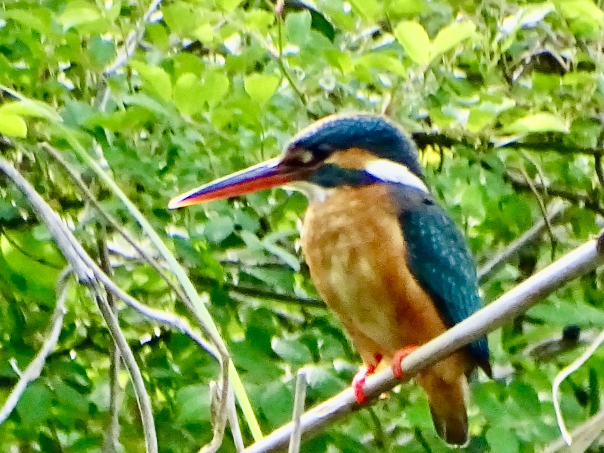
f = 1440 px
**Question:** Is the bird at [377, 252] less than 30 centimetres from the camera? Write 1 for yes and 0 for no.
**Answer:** 0

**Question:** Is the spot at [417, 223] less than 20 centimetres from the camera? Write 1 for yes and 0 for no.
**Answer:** 0

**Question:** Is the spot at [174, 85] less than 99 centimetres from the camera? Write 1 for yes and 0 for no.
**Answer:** 1

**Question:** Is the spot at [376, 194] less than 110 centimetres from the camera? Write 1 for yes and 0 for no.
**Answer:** 1

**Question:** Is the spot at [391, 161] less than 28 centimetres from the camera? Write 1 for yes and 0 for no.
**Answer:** 0

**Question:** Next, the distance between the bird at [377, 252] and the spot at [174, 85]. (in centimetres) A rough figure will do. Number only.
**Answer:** 10

